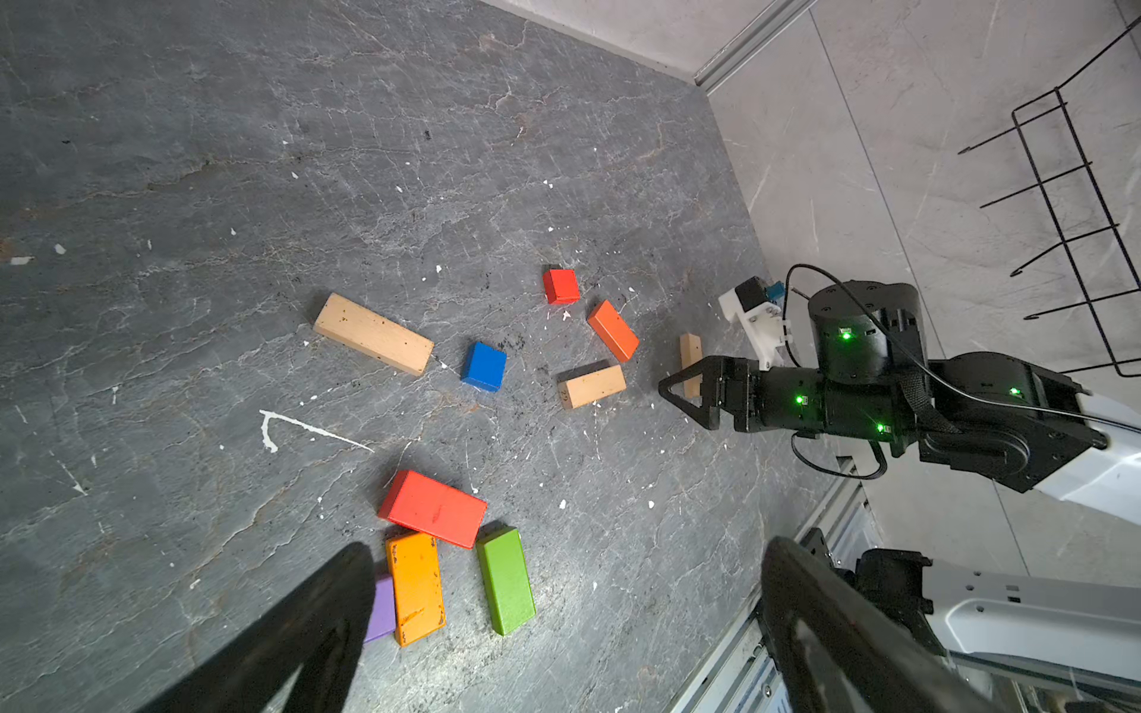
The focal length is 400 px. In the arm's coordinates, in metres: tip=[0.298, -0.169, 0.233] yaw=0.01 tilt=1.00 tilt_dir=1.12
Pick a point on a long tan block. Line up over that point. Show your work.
Long tan block: pixel (358, 328)
Where the gripper would land: (374, 533)
Gap right in the picture ≈ -0.034 m
Gap up in the picture ≈ 0.122 m
Picture right, in the arm's axes = (cos(yaw), sin(yaw)) = (cos(0.01), sin(0.01)) = (1.000, 0.010)
Picture up, in the arm's axes = (-sin(yaw), cos(yaw)) = (-0.010, 1.000)
Move = gap right * picture right + gap up * picture up = -0.034 * (1.000, 0.010) + 0.122 * (-0.010, 1.000) = (-0.035, 0.122) m
Goal = tip + move = (0.298, -0.169) + (-0.035, 0.122) = (0.263, -0.047) m
Distance to move = sqrt((-0.035)^2 + 0.122^2) = 0.127 m
Lined up before the move (within 0.02 m)? 0.127 >= 0.02, so no
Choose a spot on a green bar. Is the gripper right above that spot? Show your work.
Green bar: pixel (501, 548)
Where the gripper would land: (374, 533)
Gap right in the picture ≈ 0.087 m
Gap up in the picture ≈ -0.011 m
Picture right, in the arm's axes = (cos(yaw), sin(yaw)) = (cos(0.01), sin(0.01)) = (1.000, 0.010)
Picture up, in the arm's axes = (-sin(yaw), cos(yaw)) = (-0.010, 1.000)
Move = gap right * picture right + gap up * picture up = 0.087 * (1.000, 0.010) + (-0.011) * (-0.010, 1.000) = (0.087, -0.010) m
Goal = tip + move = (0.298, -0.169) + (0.087, -0.010) = (0.385, -0.179) m
Distance to move = sqrt(0.087^2 + (-0.010)^2) = 0.088 m
Lined up (within 0.02 m)? 0.088 >= 0.02, so no
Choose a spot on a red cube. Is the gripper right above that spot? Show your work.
Red cube: pixel (560, 280)
Where the gripper would land: (374, 533)
Gap right in the picture ≈ 0.132 m
Gap up in the picture ≈ 0.211 m
Picture right, in the arm's axes = (cos(yaw), sin(yaw)) = (cos(0.01), sin(0.01)) = (1.000, 0.010)
Picture up, in the arm's axes = (-sin(yaw), cos(yaw)) = (-0.010, 1.000)
Move = gap right * picture right + gap up * picture up = 0.132 * (1.000, 0.010) + 0.211 * (-0.010, 1.000) = (0.130, 0.212) m
Goal = tip + move = (0.298, -0.169) + (0.130, 0.212) = (0.428, 0.043) m
Distance to move = sqrt(0.130^2 + 0.212^2) = 0.249 m
Lined up (within 0.02 m)? 0.249 >= 0.02, so no
